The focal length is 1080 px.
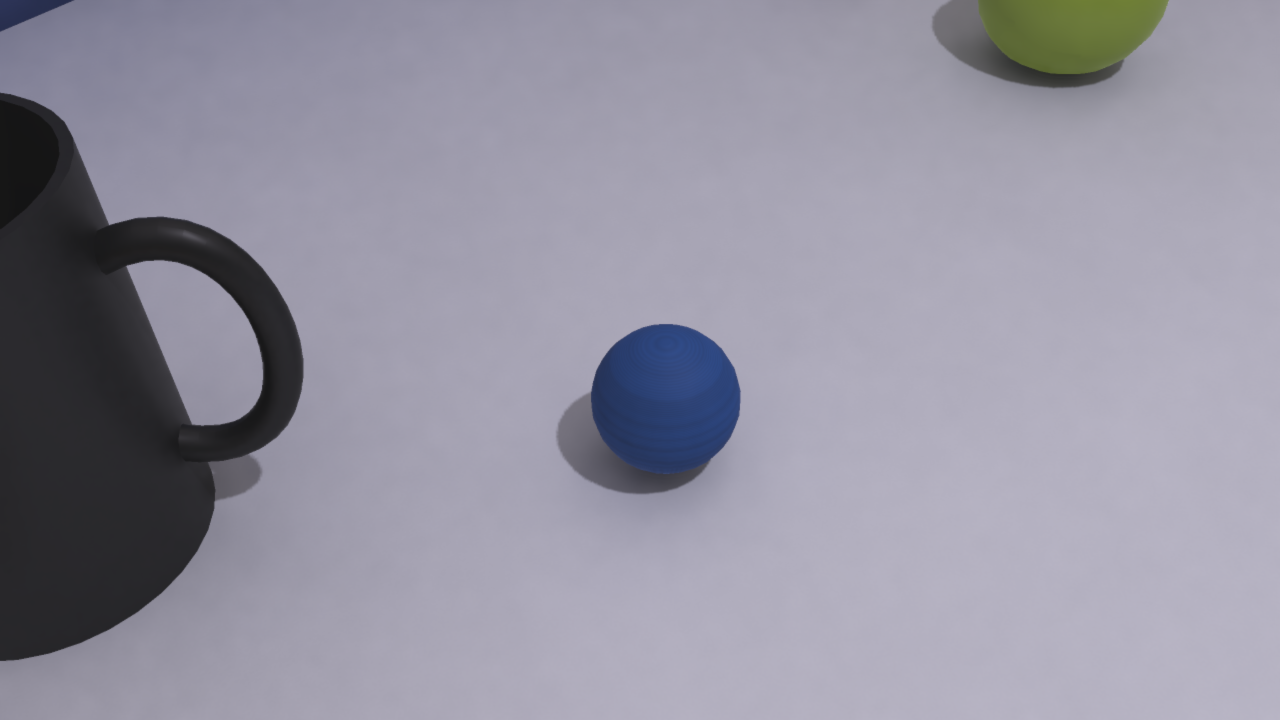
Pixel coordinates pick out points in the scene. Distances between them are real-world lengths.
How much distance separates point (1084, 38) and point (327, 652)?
381 mm

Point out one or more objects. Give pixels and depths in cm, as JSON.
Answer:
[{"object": "mug", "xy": [104, 396], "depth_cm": 25.1}]

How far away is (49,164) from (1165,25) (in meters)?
0.493

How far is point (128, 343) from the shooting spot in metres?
0.258

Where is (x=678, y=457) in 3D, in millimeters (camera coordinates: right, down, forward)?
(11, 27, 296)

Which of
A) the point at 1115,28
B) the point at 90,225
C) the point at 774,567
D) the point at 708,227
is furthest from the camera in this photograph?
the point at 1115,28

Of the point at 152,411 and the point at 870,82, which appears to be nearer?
the point at 152,411

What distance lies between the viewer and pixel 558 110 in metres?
0.473

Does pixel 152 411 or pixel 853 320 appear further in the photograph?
pixel 853 320

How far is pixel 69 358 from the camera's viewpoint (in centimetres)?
23.8

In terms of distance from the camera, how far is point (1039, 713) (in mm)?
260

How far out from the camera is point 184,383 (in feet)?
1.141

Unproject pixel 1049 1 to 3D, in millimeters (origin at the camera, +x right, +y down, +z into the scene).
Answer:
(169, -148, 448)

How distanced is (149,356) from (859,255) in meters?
0.240

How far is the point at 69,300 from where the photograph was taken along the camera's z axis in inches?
9.23

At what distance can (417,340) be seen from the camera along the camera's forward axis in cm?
36.2

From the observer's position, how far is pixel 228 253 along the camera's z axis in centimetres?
25.0

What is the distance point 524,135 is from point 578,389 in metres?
0.157
